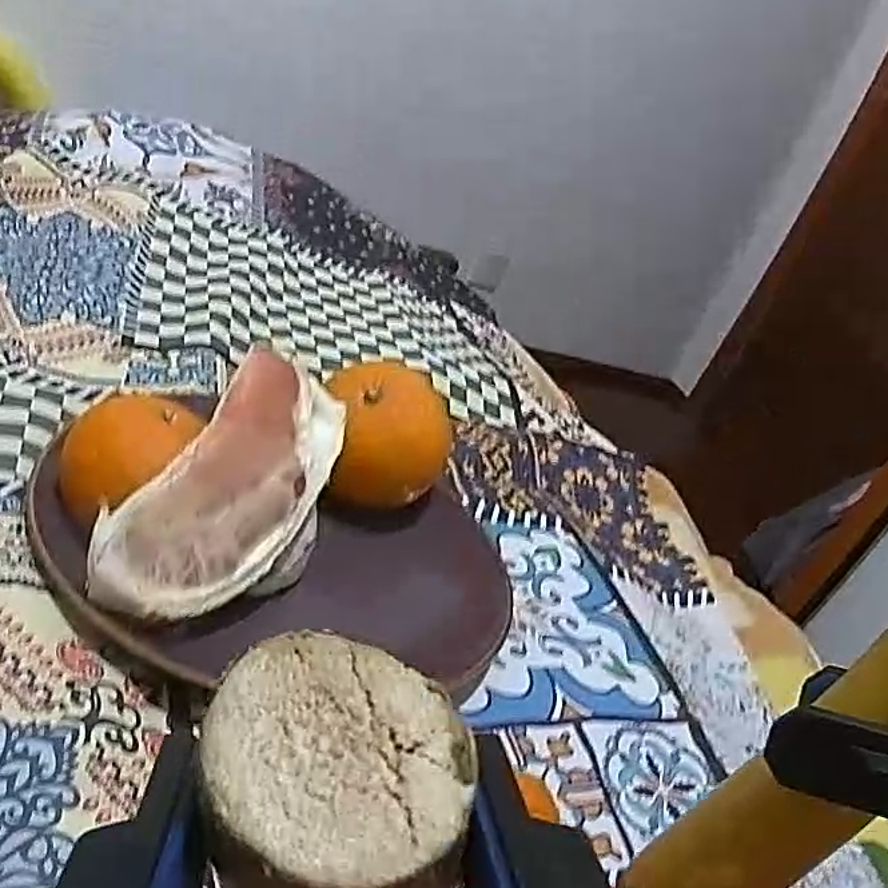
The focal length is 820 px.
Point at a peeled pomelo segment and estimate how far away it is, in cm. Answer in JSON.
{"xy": [219, 517], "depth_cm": 27.2}
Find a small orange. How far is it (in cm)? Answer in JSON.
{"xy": [398, 433], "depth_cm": 34.5}
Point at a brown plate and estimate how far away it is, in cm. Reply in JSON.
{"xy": [413, 584], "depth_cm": 34.1}
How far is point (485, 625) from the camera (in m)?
0.32
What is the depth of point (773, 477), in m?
2.01
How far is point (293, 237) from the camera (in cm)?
62.2
